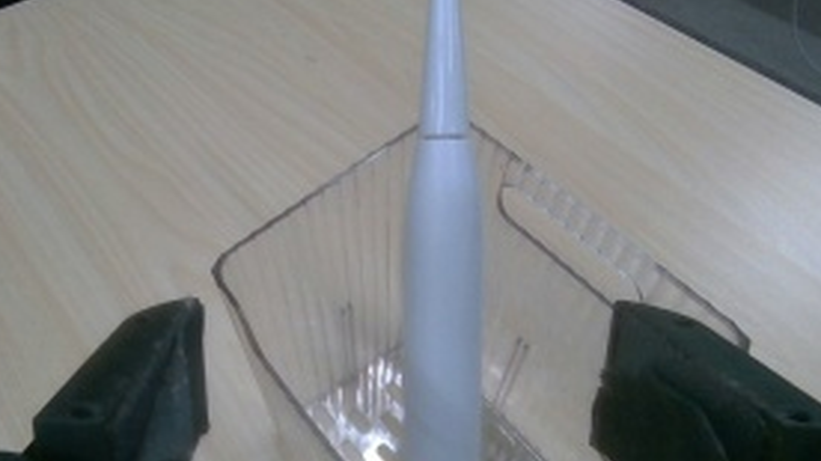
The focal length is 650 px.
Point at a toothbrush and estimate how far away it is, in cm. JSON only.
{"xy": [441, 310], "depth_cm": 18.8}
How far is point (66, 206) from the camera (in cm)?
34.3
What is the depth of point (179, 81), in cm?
40.3
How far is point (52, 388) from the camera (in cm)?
28.0
